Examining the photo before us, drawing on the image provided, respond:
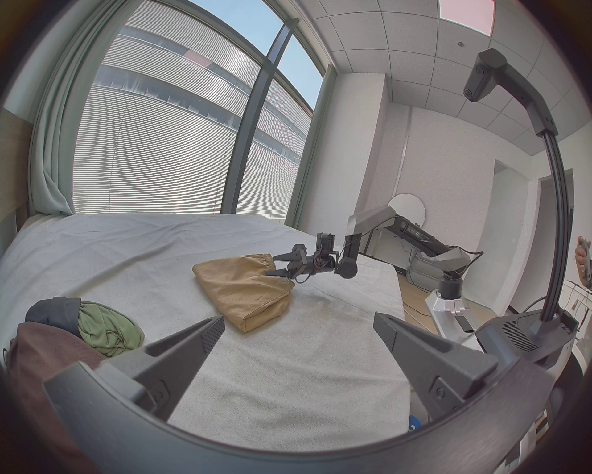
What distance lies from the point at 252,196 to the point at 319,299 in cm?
148.0

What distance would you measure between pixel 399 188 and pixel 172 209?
3.045m

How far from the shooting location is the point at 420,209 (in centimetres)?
219.9

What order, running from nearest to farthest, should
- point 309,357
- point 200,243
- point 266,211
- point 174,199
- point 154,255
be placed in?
point 309,357 → point 154,255 → point 200,243 → point 174,199 → point 266,211

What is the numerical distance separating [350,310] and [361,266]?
0.513 metres

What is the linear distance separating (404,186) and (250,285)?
2.878m

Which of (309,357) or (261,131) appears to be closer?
(309,357)

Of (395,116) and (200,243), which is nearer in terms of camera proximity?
(200,243)

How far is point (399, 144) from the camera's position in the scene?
2.205 metres

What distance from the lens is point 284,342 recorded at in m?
0.308

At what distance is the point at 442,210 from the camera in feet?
6.697

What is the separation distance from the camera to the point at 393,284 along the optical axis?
2.567 feet

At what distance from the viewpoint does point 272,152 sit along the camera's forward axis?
172.6 centimetres

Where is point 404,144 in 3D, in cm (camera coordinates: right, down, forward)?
(186.5, -158.6, 215.8)

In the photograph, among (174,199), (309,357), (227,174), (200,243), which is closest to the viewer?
(309,357)

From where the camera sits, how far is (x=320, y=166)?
214.7 centimetres

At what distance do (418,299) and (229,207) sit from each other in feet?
8.226

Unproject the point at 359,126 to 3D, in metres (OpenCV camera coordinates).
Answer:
(0.881, -1.533, 1.842)

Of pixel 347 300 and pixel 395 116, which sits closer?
pixel 347 300

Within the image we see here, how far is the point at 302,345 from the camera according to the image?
1.012ft

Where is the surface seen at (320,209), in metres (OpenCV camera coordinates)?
(0.345, -0.389, 2.231)

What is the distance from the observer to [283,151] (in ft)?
6.153

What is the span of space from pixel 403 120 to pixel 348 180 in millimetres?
1770
